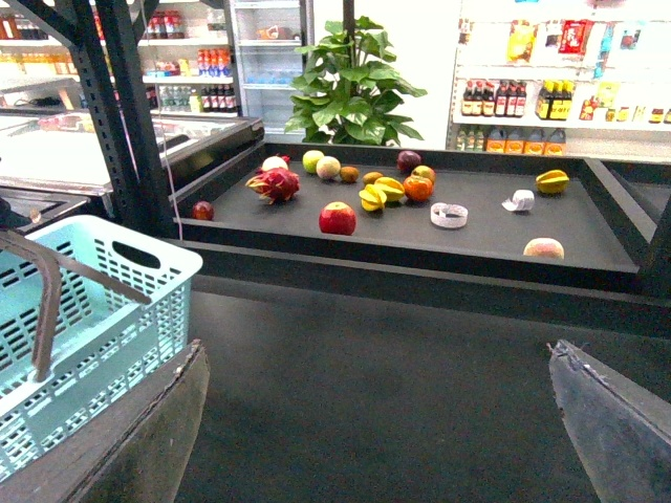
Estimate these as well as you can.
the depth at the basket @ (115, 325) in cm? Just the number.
44.2
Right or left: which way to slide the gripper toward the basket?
left
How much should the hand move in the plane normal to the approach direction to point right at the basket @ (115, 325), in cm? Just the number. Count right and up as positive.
(-24.3, -21.5)
